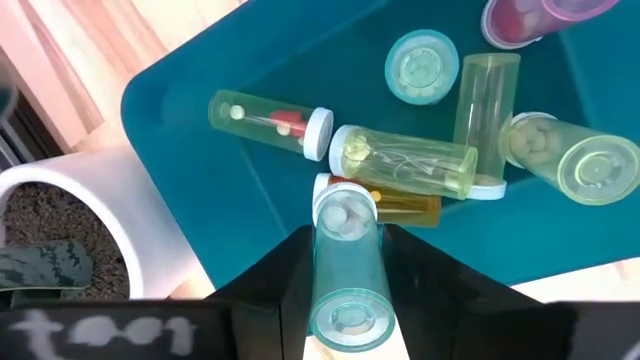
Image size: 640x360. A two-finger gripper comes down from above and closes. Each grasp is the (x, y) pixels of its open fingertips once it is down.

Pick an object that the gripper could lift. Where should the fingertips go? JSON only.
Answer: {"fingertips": [[371, 40], [467, 102]]}

